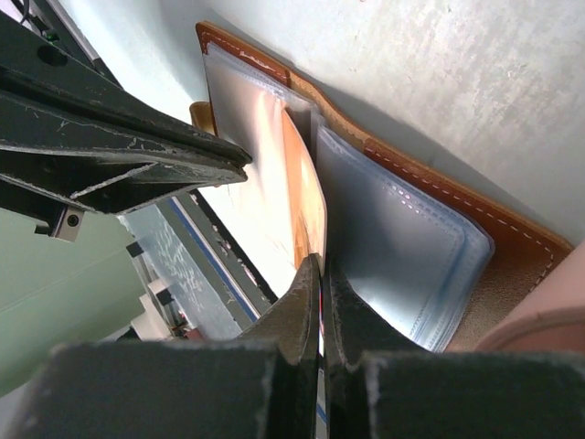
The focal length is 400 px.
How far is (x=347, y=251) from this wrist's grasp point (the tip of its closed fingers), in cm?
1.1

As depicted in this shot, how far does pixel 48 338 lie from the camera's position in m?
1.726

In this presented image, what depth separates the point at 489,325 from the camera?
0.105 meters

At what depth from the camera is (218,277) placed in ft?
1.160

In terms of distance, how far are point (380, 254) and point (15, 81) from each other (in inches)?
5.62

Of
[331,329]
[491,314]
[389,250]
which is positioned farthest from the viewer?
[389,250]

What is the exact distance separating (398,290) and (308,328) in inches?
2.28

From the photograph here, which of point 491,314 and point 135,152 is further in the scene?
point 135,152

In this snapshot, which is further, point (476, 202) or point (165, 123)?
point (165, 123)

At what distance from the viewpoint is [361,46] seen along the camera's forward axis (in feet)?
0.337

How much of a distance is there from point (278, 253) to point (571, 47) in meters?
0.172

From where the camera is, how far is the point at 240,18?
0.144 meters

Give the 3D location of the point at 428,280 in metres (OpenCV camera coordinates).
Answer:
(0.041, 0.018, 0.115)

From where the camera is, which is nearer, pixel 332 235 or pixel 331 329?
pixel 331 329

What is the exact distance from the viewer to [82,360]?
33 mm

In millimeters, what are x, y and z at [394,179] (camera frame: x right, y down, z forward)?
(29, -11, 109)

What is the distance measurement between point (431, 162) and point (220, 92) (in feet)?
0.352

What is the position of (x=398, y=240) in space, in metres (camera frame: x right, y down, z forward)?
(0.033, 0.006, 0.118)

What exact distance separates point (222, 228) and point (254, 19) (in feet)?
0.583

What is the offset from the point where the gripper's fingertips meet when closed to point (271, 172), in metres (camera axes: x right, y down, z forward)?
(-0.020, -0.037, 0.019)

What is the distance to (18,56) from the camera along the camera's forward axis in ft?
0.485

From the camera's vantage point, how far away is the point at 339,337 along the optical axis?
0.248ft

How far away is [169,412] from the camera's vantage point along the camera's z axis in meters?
0.030

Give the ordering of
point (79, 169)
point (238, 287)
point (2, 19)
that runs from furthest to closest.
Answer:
point (238, 287) → point (79, 169) → point (2, 19)

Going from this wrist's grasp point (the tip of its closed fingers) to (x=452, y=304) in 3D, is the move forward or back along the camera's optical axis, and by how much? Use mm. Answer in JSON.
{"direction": "back", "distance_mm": 38}

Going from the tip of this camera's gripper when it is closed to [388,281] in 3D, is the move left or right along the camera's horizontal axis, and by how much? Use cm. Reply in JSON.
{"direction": "right", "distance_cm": 2.1}
